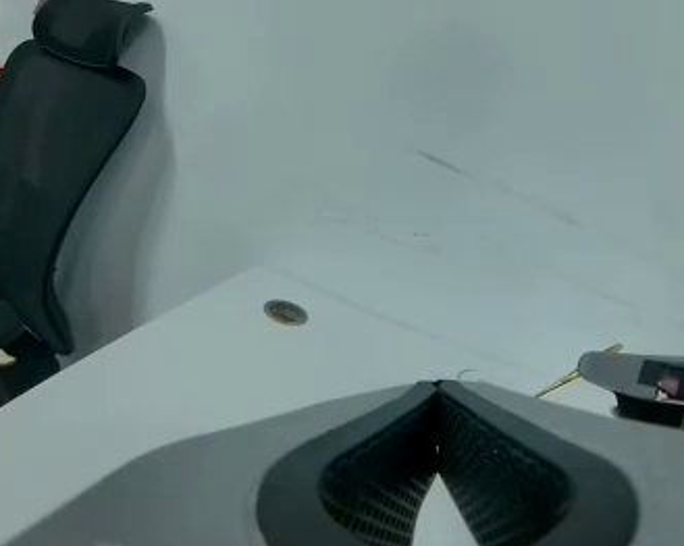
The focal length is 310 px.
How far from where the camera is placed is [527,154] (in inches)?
18.07

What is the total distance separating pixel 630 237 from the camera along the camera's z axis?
440mm

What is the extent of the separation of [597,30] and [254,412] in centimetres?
81.4

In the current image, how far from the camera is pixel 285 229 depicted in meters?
0.605

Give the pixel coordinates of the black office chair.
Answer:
(42, 189)

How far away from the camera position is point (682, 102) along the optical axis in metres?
0.329

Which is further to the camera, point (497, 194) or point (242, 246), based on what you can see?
point (242, 246)

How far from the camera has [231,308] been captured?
1.535ft

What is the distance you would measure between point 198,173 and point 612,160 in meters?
0.816

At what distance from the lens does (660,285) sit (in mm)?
444

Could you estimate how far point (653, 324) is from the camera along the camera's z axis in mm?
469

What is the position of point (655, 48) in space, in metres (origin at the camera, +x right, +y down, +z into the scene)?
(0.599, -0.454, 0.318)

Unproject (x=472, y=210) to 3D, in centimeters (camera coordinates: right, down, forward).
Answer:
(22.7, -10.9, 51.1)

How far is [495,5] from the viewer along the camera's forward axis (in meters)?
0.399

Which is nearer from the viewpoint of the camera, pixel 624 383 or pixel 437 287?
pixel 624 383

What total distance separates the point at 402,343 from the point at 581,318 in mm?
371

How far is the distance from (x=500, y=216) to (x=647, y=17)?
56.0 centimetres
